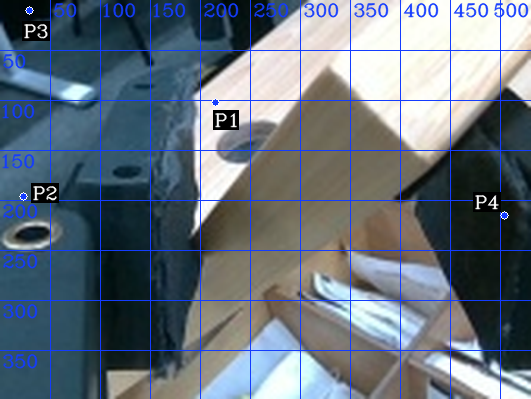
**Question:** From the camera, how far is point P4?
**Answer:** 8.2cm

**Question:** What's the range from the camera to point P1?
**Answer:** 53.7cm

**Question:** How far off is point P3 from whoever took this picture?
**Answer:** 226.0cm

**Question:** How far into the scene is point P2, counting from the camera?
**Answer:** 165.2cm

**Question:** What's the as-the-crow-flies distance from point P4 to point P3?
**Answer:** 241.6cm

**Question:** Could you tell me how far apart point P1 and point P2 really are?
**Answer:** 124.3cm

